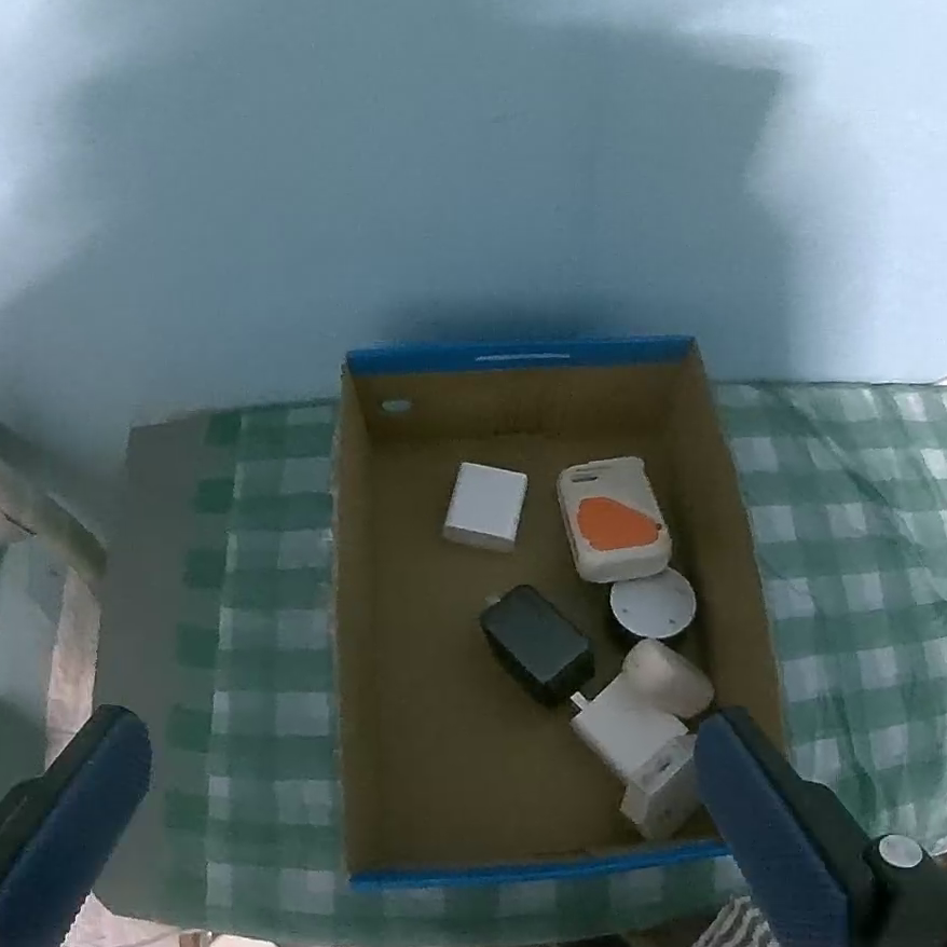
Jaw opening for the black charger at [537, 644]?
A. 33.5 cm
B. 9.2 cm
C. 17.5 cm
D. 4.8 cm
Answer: D. 4.8 cm
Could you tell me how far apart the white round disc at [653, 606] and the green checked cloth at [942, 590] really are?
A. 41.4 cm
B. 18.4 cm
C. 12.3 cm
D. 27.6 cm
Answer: D. 27.6 cm
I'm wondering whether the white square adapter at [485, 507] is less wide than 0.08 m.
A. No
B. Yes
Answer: B. Yes
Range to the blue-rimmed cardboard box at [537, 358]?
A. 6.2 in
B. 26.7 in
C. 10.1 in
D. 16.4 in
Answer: D. 16.4 in
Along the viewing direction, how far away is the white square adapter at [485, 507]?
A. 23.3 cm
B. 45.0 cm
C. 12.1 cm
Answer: B. 45.0 cm
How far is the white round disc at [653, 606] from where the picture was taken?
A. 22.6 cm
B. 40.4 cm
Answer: B. 40.4 cm
